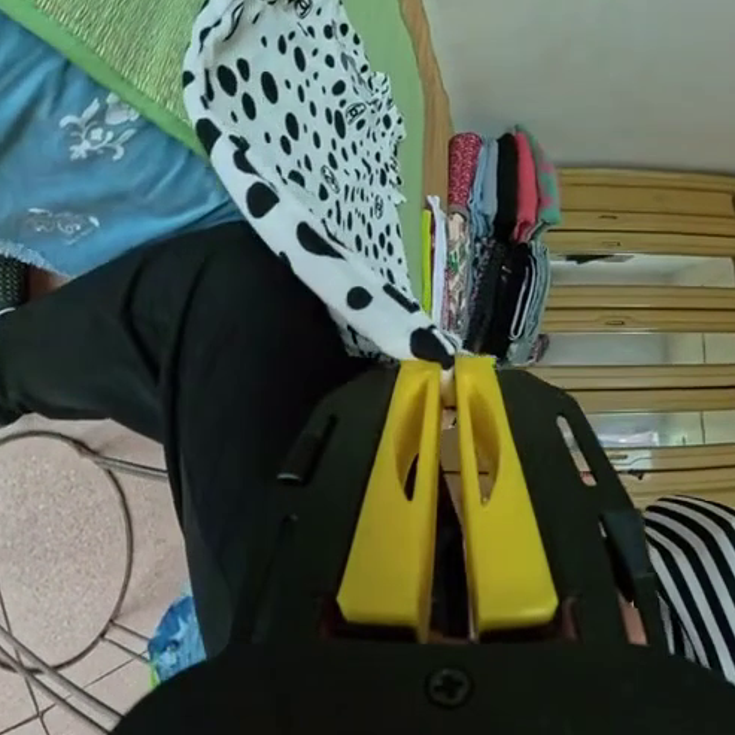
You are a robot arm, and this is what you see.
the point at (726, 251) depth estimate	1559 mm
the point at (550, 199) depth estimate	1522 mm
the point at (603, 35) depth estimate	1015 mm
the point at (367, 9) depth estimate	599 mm
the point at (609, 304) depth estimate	1753 mm
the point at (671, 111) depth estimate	1285 mm
